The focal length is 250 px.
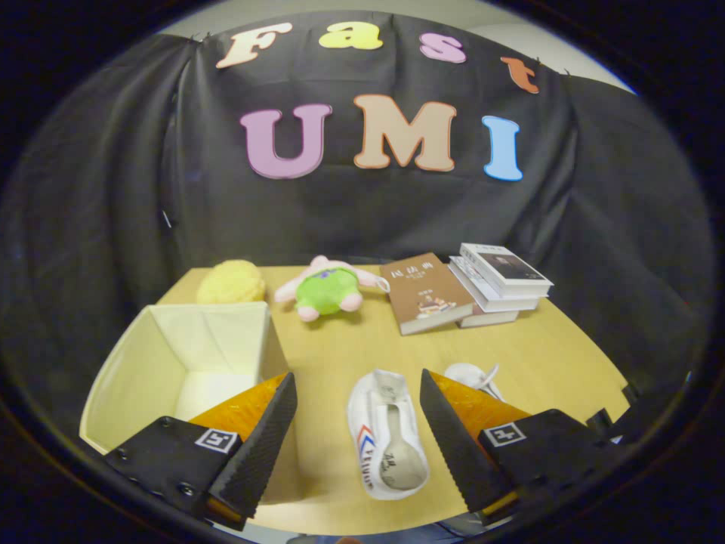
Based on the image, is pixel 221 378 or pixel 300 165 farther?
pixel 300 165

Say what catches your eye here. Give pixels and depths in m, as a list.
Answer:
- wooden table (550, 355): 0.398 m

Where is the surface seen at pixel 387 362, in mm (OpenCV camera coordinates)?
(46, 185, 415)

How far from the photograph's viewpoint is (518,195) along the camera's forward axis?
822mm

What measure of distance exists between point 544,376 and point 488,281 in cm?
30.4

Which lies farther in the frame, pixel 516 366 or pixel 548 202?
pixel 548 202

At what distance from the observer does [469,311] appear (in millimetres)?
479

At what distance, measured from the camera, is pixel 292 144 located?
28.92 inches

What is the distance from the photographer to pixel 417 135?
731 millimetres

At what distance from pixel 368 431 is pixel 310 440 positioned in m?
0.10

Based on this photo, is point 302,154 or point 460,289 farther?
point 302,154

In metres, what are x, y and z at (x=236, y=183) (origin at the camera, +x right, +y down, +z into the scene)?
(-0.467, -0.383, 0.787)

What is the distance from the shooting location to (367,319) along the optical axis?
20.62 inches

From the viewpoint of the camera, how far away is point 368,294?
0.62 meters

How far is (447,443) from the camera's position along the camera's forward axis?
78 millimetres

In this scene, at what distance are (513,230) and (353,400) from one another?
0.98 m

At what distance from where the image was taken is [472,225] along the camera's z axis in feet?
2.96

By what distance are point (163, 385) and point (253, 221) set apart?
76.5cm
